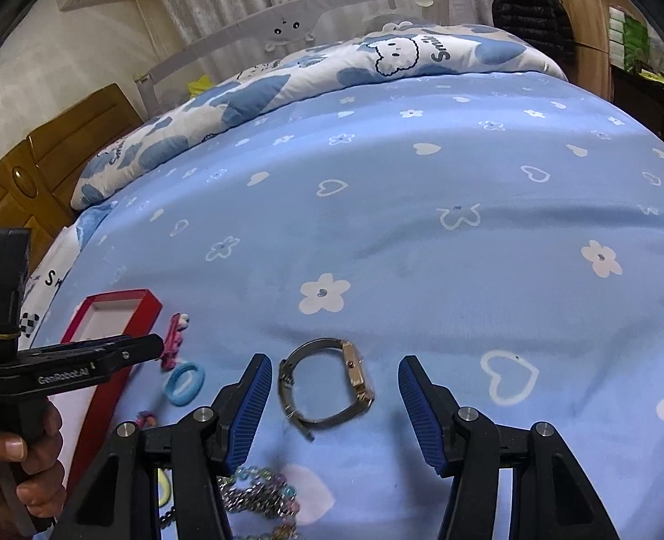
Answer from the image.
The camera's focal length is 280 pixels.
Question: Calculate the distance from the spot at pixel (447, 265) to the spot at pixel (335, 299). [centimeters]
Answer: 8.7

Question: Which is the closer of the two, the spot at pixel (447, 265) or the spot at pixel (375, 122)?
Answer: spot at pixel (447, 265)

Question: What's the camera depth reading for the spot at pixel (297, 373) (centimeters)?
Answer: 17.0

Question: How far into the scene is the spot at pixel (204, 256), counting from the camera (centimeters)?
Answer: 29.7

